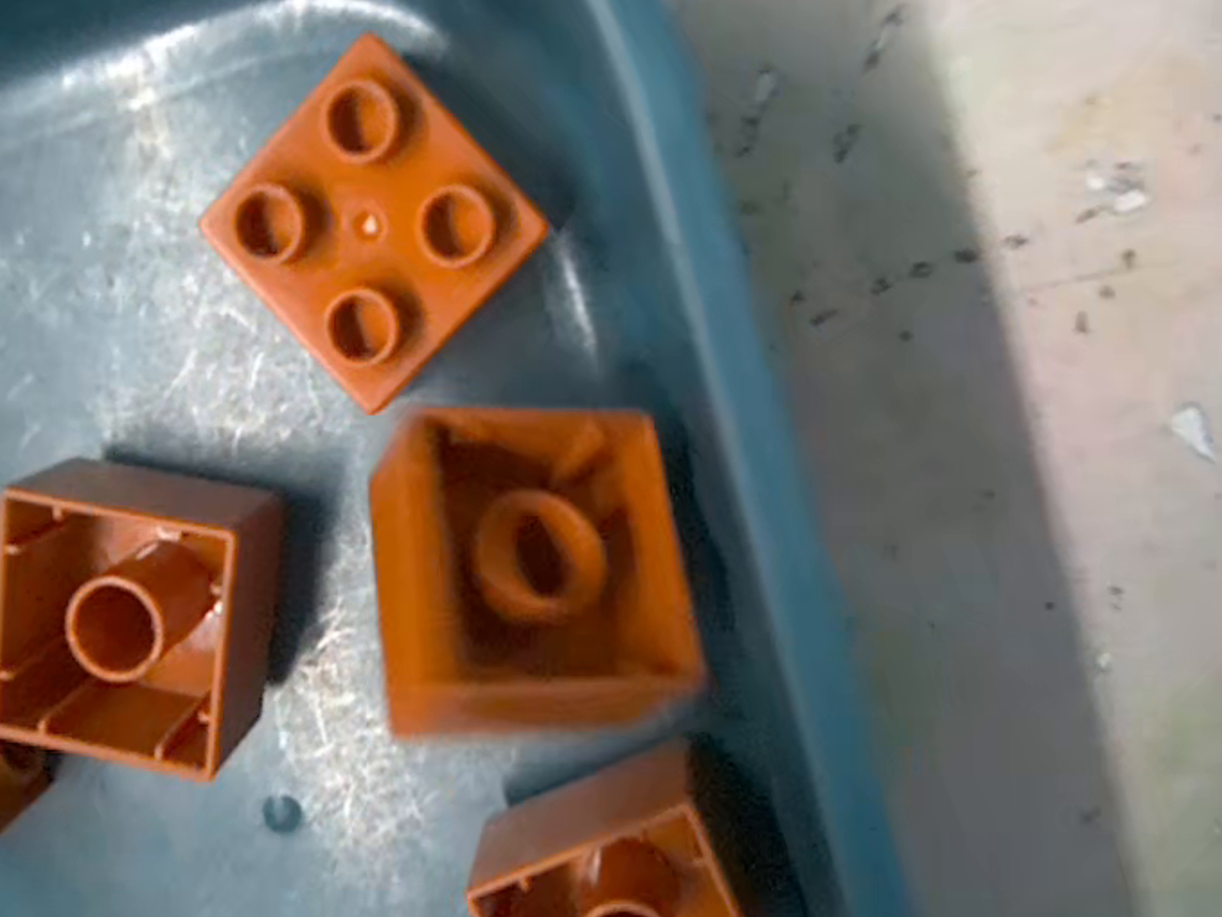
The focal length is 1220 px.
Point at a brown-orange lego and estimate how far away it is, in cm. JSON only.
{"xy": [367, 218], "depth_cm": 14.8}
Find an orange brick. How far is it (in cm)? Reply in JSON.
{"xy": [536, 601], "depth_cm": 13.6}
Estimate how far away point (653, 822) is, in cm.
15.5
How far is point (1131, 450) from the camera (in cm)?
16.3
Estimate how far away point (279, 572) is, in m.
0.172
